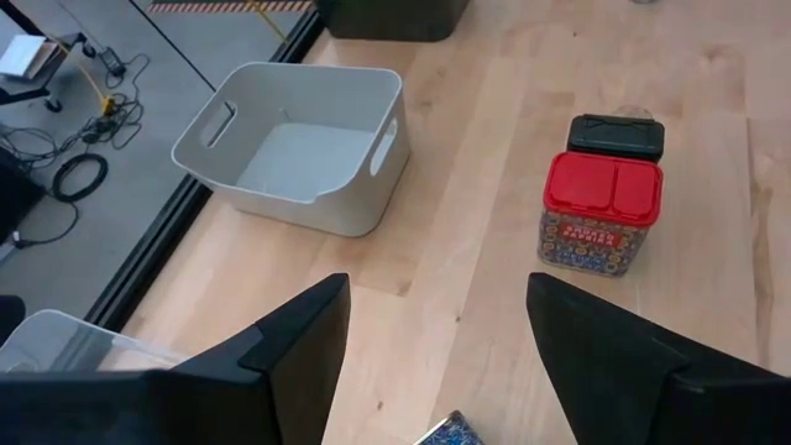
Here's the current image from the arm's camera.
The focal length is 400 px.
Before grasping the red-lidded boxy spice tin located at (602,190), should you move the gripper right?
yep
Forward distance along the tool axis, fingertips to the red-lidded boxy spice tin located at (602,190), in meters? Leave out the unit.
0.140
